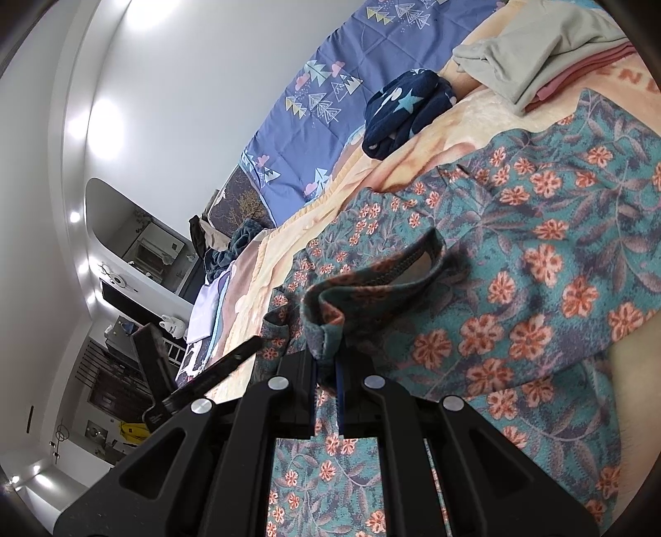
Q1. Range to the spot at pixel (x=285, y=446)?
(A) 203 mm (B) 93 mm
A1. (A) 203 mm

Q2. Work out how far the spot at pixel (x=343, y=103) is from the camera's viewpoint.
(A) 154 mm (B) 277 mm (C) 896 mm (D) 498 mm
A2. (C) 896 mm

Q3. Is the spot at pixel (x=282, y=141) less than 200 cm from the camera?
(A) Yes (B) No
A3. (A) Yes

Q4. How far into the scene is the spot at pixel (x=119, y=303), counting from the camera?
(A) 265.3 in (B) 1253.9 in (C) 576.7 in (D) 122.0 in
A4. (D) 122.0 in

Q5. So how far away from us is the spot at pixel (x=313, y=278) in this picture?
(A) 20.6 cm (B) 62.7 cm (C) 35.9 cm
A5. (C) 35.9 cm

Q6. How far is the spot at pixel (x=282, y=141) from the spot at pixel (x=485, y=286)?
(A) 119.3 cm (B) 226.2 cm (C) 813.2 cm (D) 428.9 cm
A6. (A) 119.3 cm

